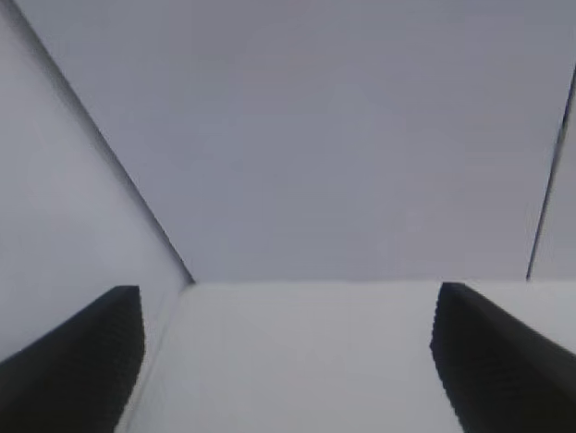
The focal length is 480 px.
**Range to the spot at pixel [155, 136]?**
Roughly 0.538 m.

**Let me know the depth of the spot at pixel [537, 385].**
It's about 0.078 m away.

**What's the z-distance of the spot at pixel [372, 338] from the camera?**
Roughly 0.565 m.

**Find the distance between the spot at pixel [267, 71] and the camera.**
Roughly 0.444 m.

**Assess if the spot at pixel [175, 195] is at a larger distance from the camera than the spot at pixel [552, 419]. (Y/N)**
Y

